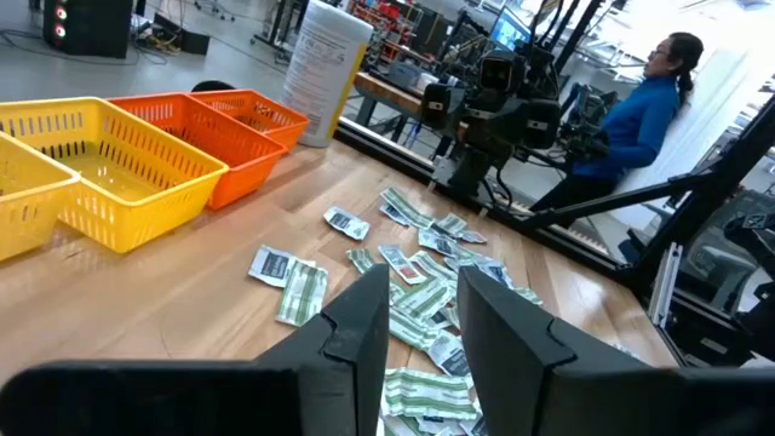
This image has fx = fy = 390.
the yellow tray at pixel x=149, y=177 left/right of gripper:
left
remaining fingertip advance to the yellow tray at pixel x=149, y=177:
27.4 centimetres
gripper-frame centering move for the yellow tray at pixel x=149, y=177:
24.5 centimetres to the left and 3.3 centimetres down
